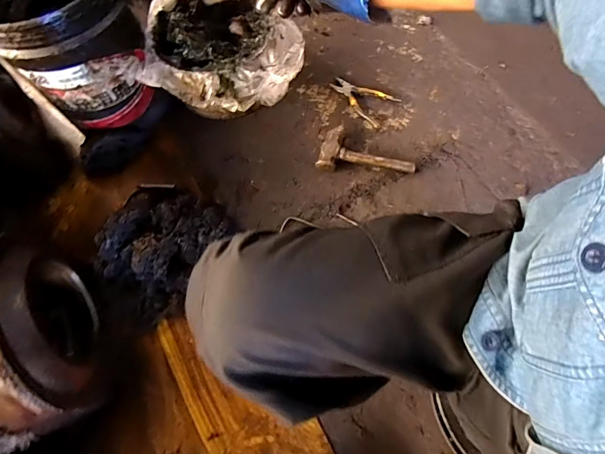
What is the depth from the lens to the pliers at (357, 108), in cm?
100.0
